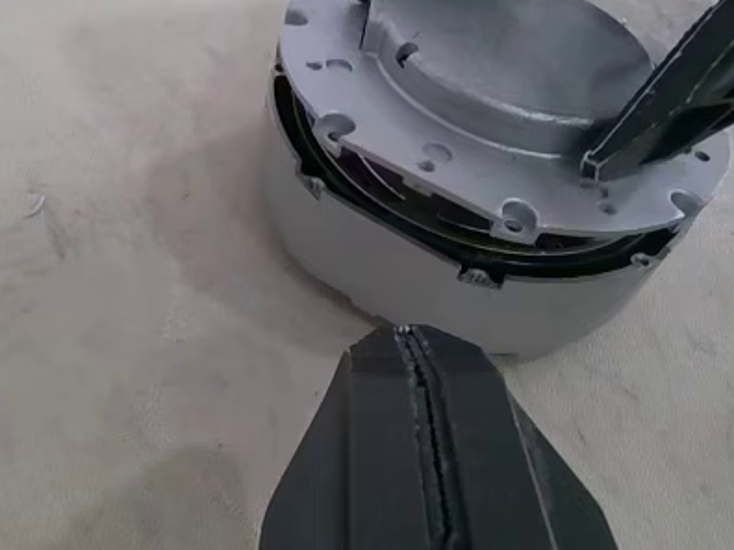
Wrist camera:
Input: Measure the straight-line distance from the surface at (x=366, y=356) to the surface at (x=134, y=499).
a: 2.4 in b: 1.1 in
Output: a
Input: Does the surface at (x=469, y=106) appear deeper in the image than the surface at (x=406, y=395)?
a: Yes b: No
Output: a
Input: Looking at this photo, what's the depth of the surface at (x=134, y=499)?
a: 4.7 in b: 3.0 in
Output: a
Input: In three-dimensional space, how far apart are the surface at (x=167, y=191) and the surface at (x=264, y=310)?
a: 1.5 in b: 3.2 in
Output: a
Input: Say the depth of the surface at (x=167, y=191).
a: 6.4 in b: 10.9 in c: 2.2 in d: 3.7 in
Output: a
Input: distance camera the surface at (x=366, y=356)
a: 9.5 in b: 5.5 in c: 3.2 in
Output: c
